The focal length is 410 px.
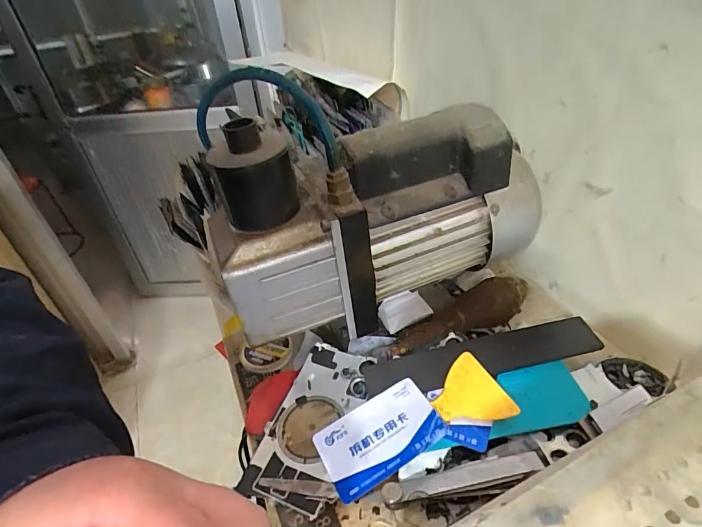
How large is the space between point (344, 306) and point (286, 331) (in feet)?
0.16

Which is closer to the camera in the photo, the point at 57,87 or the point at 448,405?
the point at 448,405

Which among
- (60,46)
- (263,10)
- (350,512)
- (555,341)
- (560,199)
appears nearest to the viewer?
(350,512)

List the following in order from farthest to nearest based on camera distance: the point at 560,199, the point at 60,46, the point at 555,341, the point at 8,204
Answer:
the point at 60,46, the point at 8,204, the point at 560,199, the point at 555,341

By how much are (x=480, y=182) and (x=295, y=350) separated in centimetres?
22.2

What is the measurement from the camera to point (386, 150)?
0.31m

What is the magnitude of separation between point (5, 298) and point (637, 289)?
1.742ft

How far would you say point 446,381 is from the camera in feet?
1.04

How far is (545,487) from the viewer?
6.04 inches

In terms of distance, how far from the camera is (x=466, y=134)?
1.061 ft

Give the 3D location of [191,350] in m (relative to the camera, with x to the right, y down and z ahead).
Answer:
(-0.683, 0.372, 1.779)

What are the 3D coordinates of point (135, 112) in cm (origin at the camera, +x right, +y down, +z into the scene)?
(-89.9, -63.1, 173.4)

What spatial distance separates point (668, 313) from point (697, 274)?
0.150 ft

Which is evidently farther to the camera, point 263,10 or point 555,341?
point 263,10

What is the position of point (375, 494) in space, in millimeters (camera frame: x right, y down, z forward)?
(16, 154, 276)

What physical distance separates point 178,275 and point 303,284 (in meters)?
1.80

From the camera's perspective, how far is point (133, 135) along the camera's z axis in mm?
1470

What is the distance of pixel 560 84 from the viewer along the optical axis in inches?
16.90

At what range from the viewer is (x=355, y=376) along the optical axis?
0.34 metres

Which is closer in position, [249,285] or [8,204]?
[249,285]

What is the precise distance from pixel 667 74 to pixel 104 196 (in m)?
1.77

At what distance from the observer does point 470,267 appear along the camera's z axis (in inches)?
15.29

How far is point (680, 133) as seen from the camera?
33.1cm
